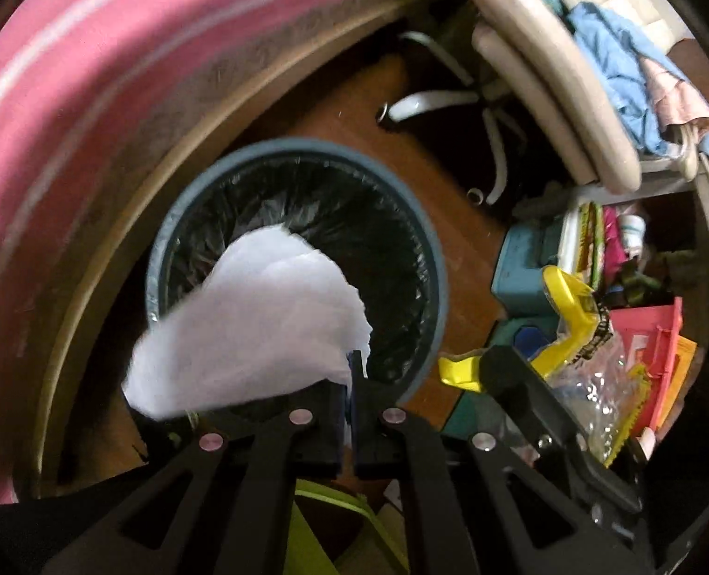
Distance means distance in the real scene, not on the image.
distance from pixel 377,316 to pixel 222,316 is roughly 25.8 cm
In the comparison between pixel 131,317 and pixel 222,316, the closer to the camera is pixel 222,316.
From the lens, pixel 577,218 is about 56.3 cm away.
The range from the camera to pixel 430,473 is 5.6 cm.
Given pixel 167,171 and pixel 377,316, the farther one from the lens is pixel 377,316.
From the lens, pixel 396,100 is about 64.3 cm away.
